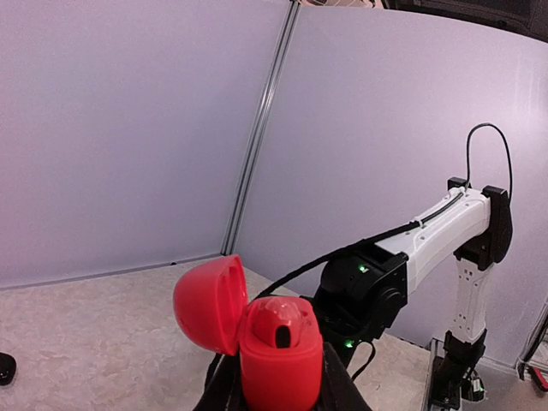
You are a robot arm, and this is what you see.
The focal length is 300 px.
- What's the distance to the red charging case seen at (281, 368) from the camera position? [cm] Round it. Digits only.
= 6
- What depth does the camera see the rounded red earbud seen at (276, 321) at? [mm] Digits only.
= 65
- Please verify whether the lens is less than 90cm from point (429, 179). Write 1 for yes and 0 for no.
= 1
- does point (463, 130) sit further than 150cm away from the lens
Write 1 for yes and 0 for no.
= 0
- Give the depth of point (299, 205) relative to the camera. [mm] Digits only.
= 941
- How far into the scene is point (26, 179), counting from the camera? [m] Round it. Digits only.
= 0.44
